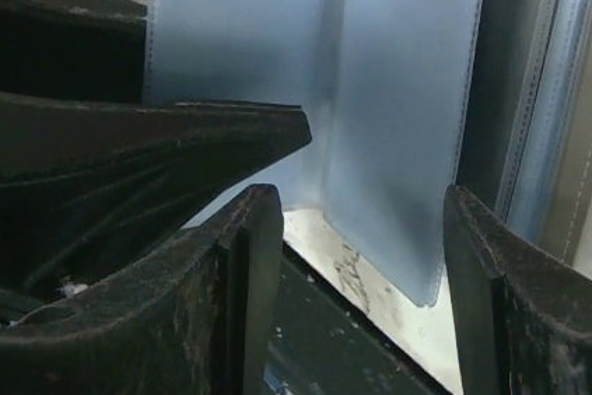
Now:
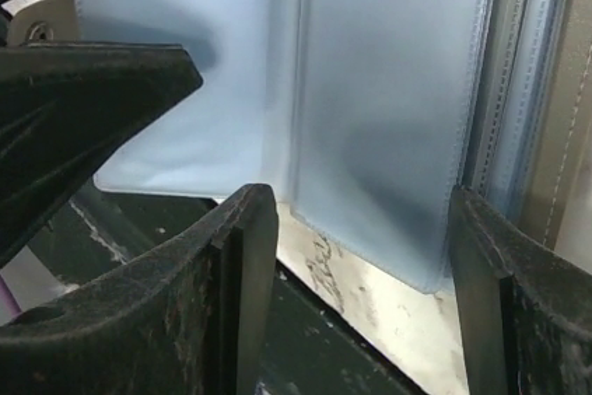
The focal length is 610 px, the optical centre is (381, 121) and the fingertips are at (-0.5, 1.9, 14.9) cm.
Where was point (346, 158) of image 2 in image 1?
[369, 165]
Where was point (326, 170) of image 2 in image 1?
[352, 177]
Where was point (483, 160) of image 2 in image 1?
[510, 165]
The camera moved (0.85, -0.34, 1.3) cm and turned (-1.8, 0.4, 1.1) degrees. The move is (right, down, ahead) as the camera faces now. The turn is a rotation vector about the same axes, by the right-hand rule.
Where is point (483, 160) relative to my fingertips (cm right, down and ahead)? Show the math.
Match in image 1: (510, 165)
Lens distortion: small
Corrected for the turn = (510, 165) rotated by (1.8, -0.4, -1.1) degrees = (506, 143)
Disparity in x = 506 - 483 = 23 px
Pixels from centre = 506 - 381 = 125 px
Depth = (focal length · move right - pixels from centre · move ahead) / disparity = (610 · 0.85 - 125 · 1.3) / 23 = (518.5 - 162.5) / 23 = 356 / 23 = 15.5 cm
Right of the camera = (x - centre x) · depth / focal length = (483 - 381) · 15.5 / 610 = 2.6 cm
Down from the camera = (y - centre y) · depth / focal length = (160 - 121) · 15.5 / 610 = 1.0 cm
Offset = (right, down, depth) - fingertips = (2.6, 1.0, 15.5) - (-0.5, 1.9, 14.9) = (3.1, -0.9, 0.6) cm
If I closed now, would that point be between the fingertips? maybe
